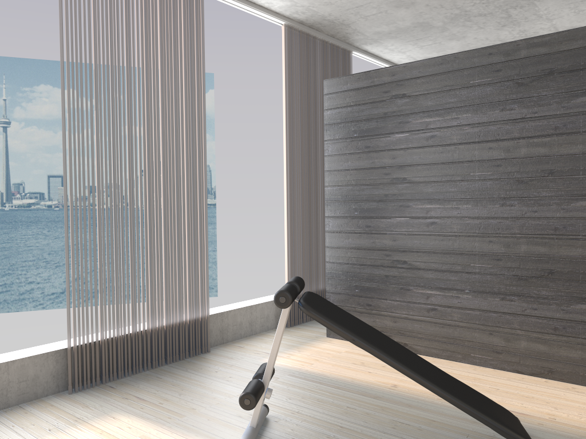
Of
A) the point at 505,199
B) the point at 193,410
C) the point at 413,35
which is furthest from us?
the point at 413,35

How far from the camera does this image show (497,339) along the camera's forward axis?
3.36 metres

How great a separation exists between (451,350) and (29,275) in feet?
101

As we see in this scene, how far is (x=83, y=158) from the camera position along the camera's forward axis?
10.1 ft

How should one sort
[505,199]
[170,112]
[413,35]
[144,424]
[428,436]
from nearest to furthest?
[428,436], [144,424], [505,199], [170,112], [413,35]

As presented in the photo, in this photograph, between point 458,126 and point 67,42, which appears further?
point 458,126

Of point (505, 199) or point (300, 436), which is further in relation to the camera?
point (505, 199)

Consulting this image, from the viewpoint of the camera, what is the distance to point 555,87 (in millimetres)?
3096

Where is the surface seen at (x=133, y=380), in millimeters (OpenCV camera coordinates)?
(-1019, 1033, 3243)

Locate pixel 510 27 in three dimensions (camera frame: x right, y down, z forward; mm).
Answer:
(2055, -1818, 4790)

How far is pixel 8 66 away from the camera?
29025 millimetres

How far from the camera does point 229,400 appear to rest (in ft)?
9.51

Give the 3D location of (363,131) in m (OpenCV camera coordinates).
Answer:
(0.55, -0.69, 3.97)

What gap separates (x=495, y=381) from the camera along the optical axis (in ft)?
10.3

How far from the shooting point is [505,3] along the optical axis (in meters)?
4.21

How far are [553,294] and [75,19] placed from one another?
335cm

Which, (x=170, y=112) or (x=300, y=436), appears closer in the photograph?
(x=300, y=436)

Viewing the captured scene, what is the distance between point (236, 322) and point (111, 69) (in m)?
2.16

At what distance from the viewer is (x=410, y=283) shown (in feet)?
12.3

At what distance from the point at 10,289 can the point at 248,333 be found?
29809 mm

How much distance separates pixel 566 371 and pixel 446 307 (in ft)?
2.69

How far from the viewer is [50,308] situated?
30.1 m

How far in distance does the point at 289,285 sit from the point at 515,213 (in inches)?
69.9
